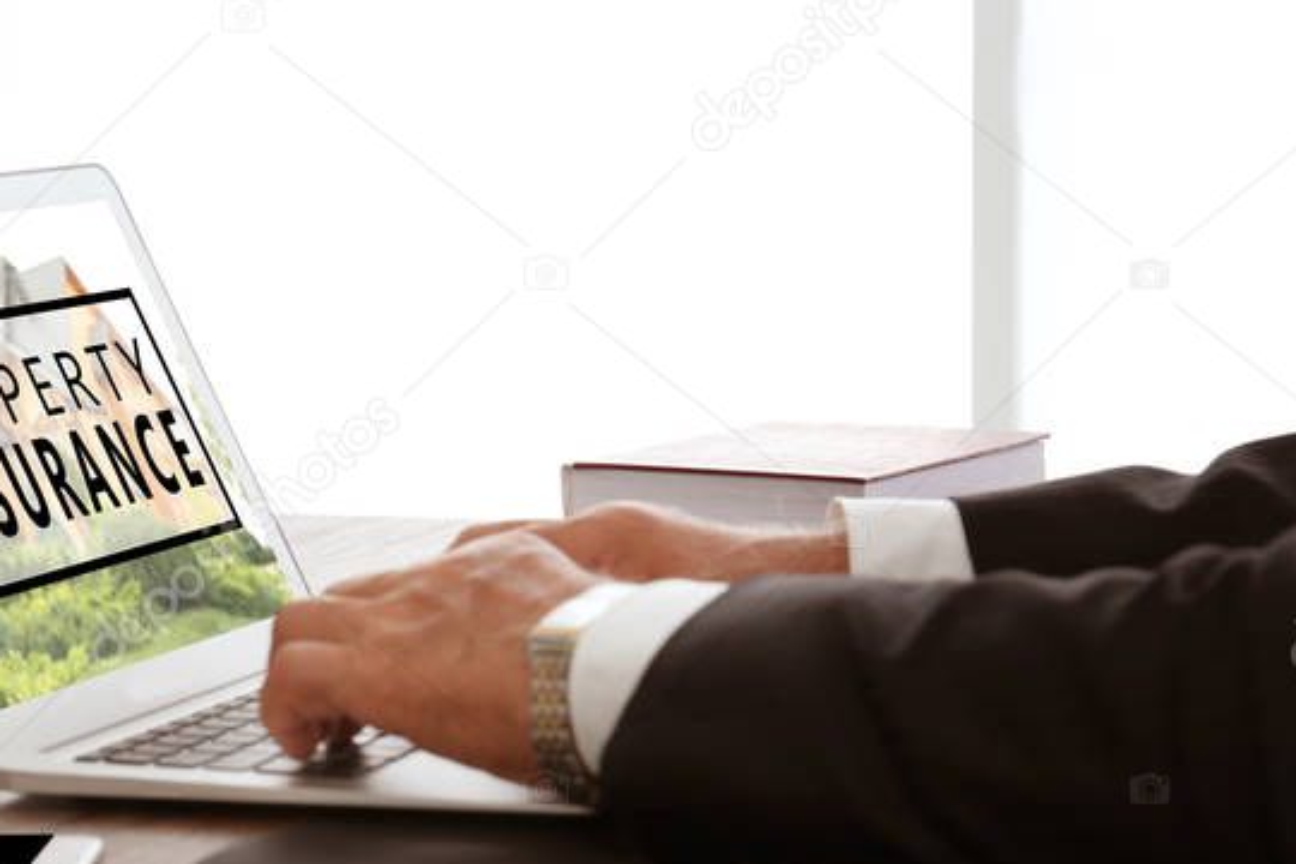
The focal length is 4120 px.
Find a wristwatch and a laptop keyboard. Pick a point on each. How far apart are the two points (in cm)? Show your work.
Wristwatch: pixel (562, 694), depth ~ 117.7 cm
Laptop keyboard: pixel (246, 745), depth ~ 131.2 cm
Offset across the image ~ 8.8 cm
Depth offset = 131.2 - 117.7 = 13.5 cm
Straight-line distance = sqrt(offset across the image**2 + depth offset**2) = sqrt(8.8**2 + 13.5**2) = 16.1 cm
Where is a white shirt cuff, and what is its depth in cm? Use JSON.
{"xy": [622, 654], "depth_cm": 115.8}
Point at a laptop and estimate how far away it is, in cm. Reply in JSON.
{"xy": [54, 493], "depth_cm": 139.6}
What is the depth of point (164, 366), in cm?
148.9
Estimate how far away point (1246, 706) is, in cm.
108.4
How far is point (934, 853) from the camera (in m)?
1.10
